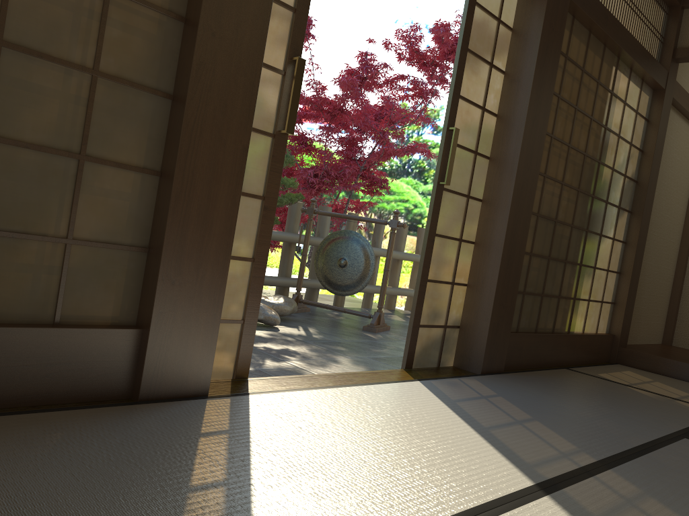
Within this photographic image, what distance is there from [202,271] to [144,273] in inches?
7.2

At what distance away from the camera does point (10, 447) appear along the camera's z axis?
1.39 m

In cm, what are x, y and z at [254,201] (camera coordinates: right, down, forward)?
(-36, -22, 234)

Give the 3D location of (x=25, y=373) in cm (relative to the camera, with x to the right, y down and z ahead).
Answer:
(-90, 33, 168)

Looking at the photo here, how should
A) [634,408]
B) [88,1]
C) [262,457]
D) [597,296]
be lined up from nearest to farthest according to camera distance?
[262,457]
[88,1]
[634,408]
[597,296]

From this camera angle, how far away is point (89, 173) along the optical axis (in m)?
1.78

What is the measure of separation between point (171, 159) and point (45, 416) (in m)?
0.84

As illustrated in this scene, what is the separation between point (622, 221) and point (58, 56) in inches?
169

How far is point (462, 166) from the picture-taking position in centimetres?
330

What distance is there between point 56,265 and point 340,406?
1086 millimetres

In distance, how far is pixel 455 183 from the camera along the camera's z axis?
3271 mm

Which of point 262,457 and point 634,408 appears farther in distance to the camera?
point 634,408

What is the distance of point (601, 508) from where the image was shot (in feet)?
5.37

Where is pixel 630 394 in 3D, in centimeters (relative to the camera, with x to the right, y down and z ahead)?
(166, 80, 348)

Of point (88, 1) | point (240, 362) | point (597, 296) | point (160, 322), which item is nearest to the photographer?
point (88, 1)

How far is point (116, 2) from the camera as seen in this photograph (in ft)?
5.78

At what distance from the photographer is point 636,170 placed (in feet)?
15.8

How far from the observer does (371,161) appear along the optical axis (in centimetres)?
719

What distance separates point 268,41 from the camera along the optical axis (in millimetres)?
2285

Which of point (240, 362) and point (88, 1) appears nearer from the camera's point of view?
point (88, 1)

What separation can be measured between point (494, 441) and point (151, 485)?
4.06 ft

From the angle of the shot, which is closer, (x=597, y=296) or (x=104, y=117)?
(x=104, y=117)

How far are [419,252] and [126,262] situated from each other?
225 inches
